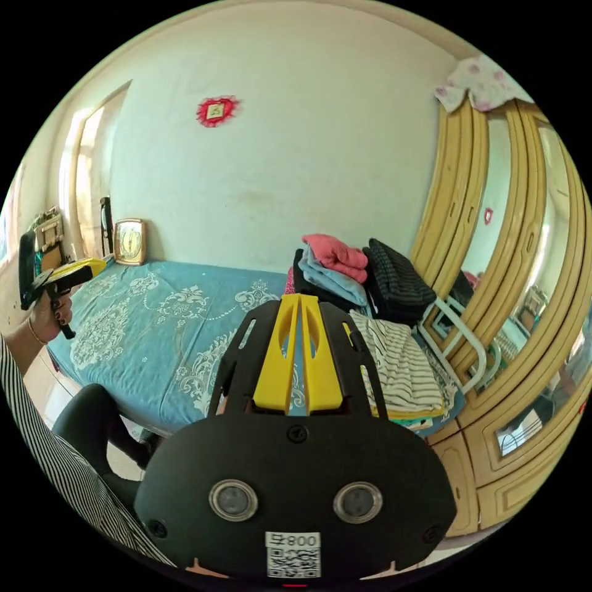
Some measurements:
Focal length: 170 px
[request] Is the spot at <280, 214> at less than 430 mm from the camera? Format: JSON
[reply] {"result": false}
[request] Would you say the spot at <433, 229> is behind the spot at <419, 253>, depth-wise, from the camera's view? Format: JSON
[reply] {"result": false}
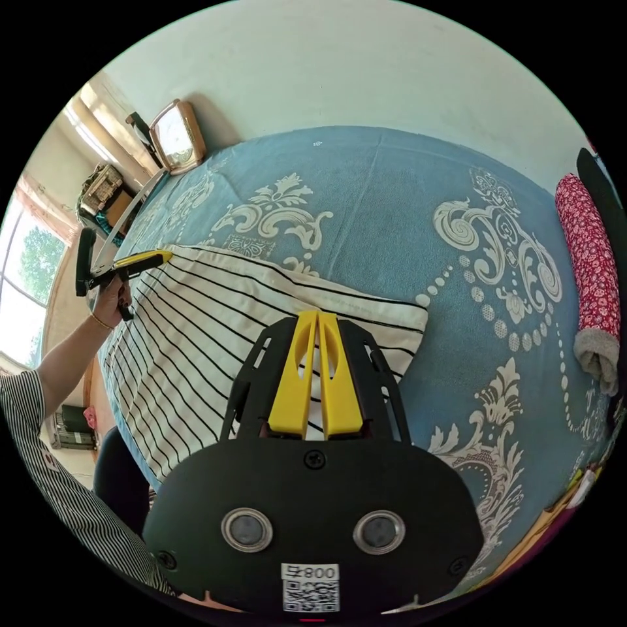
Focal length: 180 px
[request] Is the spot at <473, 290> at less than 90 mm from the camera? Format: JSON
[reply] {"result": false}
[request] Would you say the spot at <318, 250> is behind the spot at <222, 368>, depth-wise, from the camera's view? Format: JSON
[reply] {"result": true}
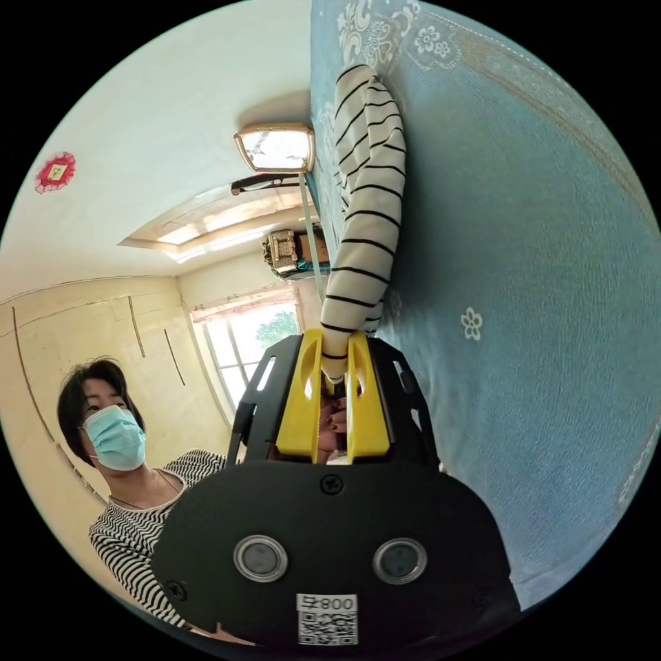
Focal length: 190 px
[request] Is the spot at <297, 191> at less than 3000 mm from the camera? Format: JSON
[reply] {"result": true}
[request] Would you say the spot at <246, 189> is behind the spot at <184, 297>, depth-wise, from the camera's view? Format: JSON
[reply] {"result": false}
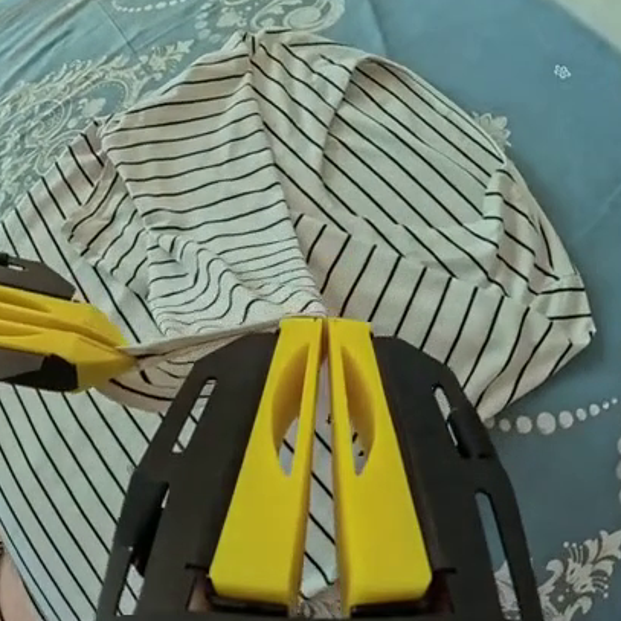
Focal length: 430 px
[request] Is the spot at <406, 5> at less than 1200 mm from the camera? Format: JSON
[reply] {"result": true}
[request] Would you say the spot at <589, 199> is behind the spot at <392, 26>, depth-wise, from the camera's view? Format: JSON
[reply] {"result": false}
